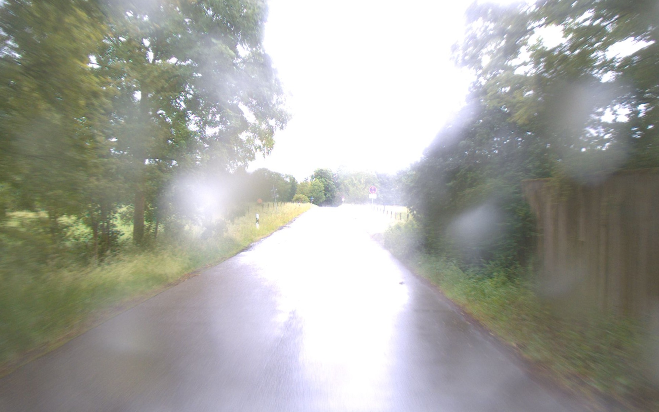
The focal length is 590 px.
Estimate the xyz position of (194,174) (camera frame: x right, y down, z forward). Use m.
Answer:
(-3.57, -0.81, 15.66)

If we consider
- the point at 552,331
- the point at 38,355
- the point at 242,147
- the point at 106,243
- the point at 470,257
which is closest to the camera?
the point at 38,355

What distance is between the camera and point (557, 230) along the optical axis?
33.5ft

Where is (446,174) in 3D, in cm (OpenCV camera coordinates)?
(293, -76, 1470)

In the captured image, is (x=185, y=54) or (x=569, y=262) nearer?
(x=569, y=262)

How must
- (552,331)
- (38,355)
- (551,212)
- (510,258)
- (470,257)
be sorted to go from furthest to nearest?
(470,257) > (510,258) > (551,212) > (552,331) > (38,355)

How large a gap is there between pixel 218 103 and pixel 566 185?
11.4 m

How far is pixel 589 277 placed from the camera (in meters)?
8.94

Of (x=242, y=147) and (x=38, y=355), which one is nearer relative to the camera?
(x=38, y=355)

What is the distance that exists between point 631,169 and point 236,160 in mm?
13944

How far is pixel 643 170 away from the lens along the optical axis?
7.42 meters

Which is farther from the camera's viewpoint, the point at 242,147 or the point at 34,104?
the point at 242,147

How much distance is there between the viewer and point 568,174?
30.3ft

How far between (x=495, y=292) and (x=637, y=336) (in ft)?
9.00

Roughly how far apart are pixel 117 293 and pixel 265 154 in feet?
42.6

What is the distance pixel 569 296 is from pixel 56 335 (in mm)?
6900

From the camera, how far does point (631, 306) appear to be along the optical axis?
298 inches

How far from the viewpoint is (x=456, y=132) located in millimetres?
15039

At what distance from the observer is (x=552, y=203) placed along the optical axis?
10.3 m

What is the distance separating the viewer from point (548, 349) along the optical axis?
235 inches

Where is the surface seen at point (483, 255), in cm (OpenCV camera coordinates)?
(310, 95, 1180)

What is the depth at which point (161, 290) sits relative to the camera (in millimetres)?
10708

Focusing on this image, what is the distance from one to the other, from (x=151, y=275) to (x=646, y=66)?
29.9 ft
